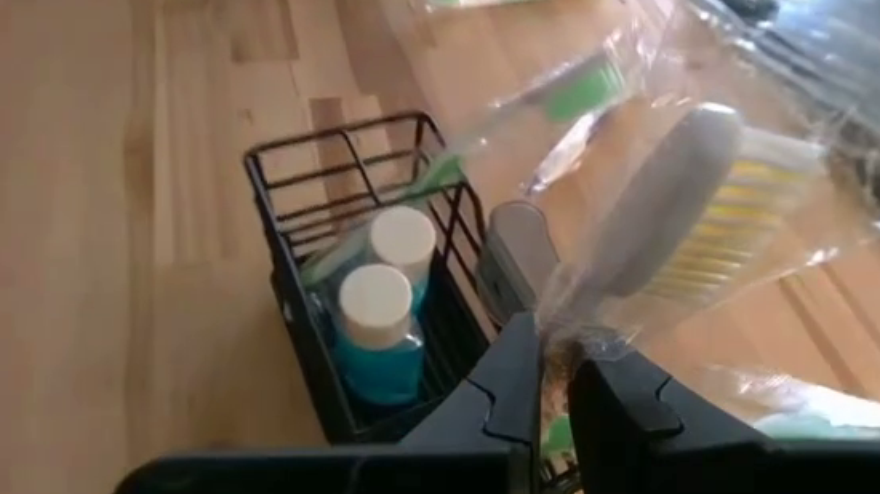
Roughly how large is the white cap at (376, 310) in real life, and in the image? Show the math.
True span ≈ 2.8 cm
Edges: (376, 264), (376, 349)
Span in pixels = 349 − 264 = 85 px
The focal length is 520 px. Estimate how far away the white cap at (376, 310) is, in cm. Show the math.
Depth = focal length × true span / span in pixels = 520 × 2.8 / 85 = 17.1 cm
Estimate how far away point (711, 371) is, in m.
0.291
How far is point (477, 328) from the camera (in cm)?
27.3
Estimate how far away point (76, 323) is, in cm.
23.7
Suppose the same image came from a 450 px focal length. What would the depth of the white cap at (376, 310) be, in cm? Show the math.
Depth = focal length × true span / span in pixels = 450 × 2.8 / 85 = 14.8 cm
